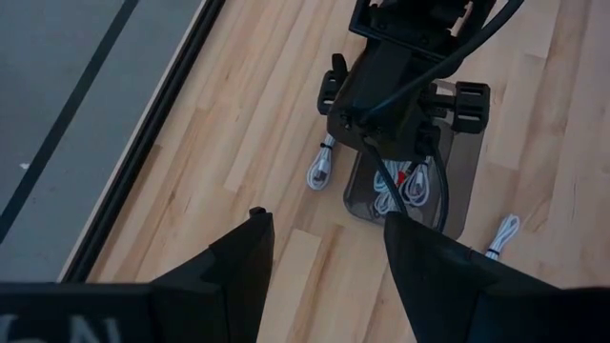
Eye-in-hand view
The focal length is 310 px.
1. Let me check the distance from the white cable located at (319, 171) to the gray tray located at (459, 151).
210 millimeters
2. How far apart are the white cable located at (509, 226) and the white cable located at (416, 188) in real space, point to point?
It's about 133 millimeters.
